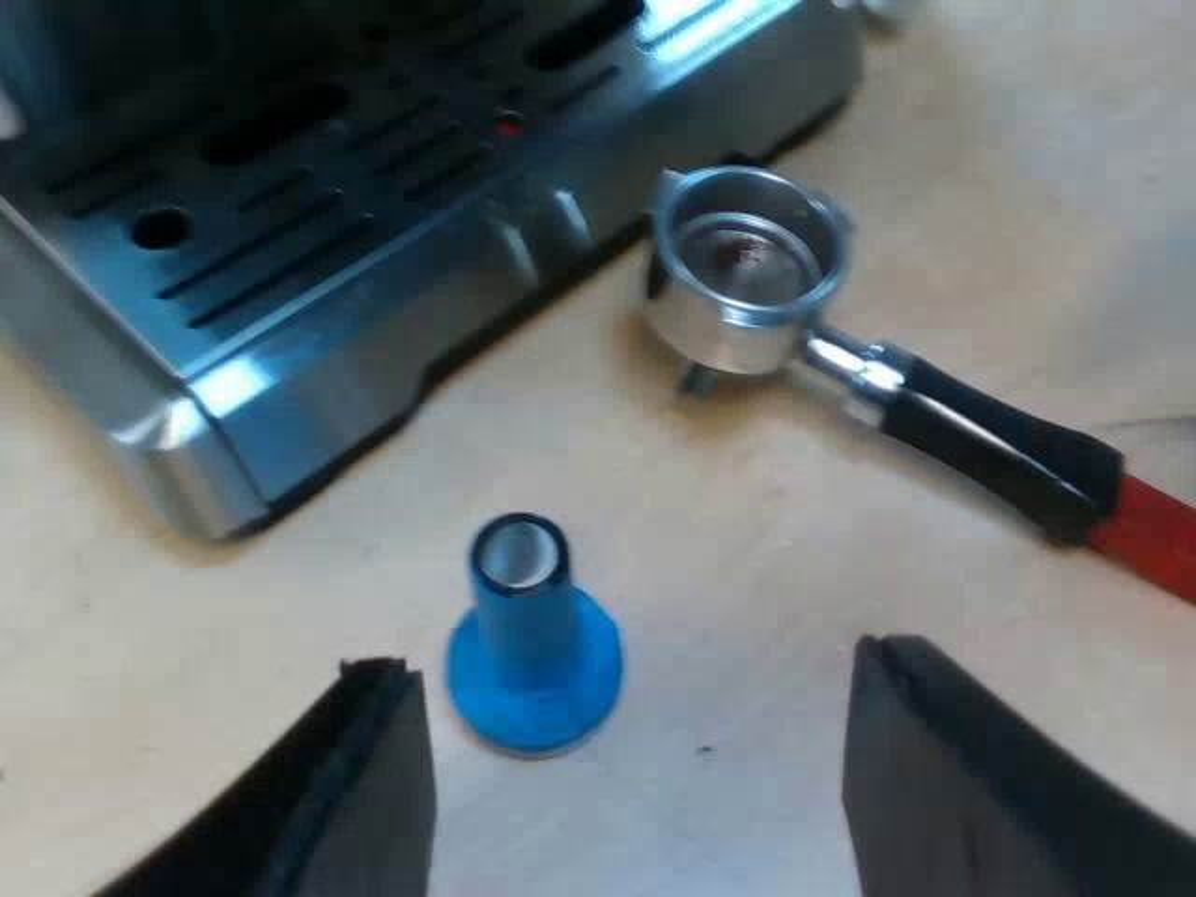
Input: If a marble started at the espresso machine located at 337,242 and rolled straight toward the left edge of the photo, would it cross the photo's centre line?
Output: no
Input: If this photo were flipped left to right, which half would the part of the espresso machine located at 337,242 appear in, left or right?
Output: right
